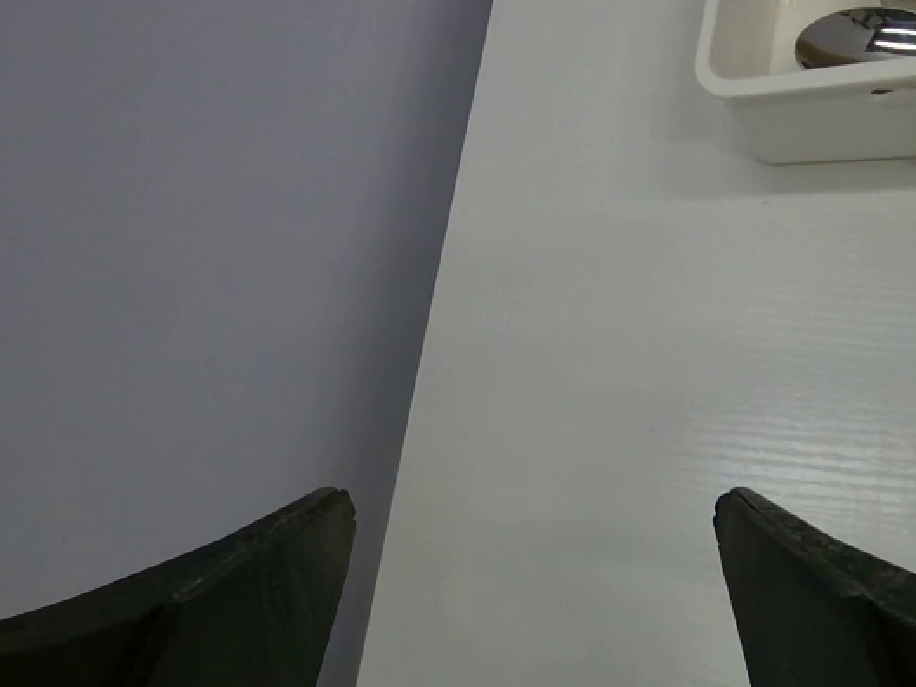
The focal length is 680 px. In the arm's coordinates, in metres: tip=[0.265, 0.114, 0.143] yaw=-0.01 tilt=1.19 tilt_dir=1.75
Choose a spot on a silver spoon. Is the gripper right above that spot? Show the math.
Silver spoon: pixel (857, 35)
Where the gripper would land: (690, 541)
Error right in the image ≈ 0.082 m
Error up in the image ≈ 0.173 m
Image right, in the arm's axes = (cos(yaw), sin(yaw)) = (cos(-0.01), sin(-0.01)) = (1.000, -0.010)
Image up, in the arm's axes = (-sin(yaw), cos(yaw)) = (0.010, 1.000)
Move = error right × image right + error up × image up = 0.082 × (1.000, -0.010) + 0.173 × (0.010, 1.000) = (0.084, 0.172) m
New position = tip + move = (0.265, 0.114) + (0.084, 0.172) = (0.349, 0.286) m
Length of the move = √(0.084² + 0.172²) = 0.191 m
Lined up (within 0.02 m)? 0.191 ≥ 0.02, so no
